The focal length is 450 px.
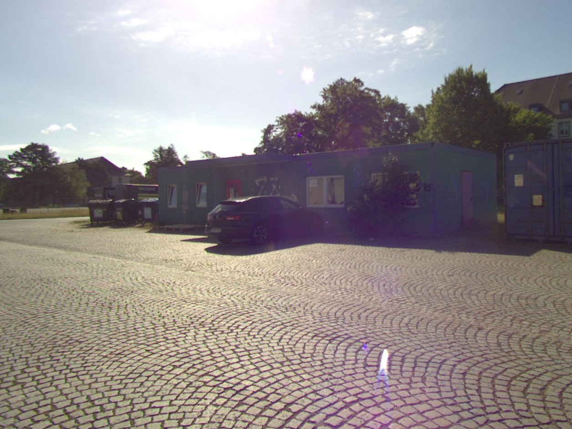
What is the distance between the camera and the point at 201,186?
72.8ft

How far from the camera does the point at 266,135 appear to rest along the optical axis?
4628 centimetres

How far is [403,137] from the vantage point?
233 feet

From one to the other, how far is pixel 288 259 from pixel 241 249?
299cm

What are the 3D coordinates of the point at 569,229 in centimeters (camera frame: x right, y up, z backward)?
(719, -37, -1110)

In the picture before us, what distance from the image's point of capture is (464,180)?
51.3 ft

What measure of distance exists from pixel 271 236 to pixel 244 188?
20.9 feet

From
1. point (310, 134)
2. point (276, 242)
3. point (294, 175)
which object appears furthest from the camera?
point (310, 134)

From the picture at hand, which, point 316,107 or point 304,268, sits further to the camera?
point 316,107

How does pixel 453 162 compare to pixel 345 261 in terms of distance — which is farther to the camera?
pixel 453 162

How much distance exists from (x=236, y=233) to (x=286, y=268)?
3477 millimetres

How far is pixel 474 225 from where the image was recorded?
16.0 m

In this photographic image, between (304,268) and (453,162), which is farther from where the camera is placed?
(453,162)

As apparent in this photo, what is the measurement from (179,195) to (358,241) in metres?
12.0

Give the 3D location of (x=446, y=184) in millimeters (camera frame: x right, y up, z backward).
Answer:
(5271, 946, -14540)

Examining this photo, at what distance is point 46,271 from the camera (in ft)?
34.9

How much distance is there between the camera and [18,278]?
9.39 metres

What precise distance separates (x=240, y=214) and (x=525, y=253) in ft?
25.4

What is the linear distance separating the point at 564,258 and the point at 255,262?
23.0ft

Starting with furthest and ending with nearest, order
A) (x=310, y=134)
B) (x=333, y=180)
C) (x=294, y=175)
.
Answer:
(x=310, y=134) > (x=294, y=175) > (x=333, y=180)

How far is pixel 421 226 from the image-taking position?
14.3m

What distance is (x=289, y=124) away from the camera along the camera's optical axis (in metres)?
46.3

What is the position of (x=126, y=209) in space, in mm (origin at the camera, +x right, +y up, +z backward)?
(-8905, 308, -26076)
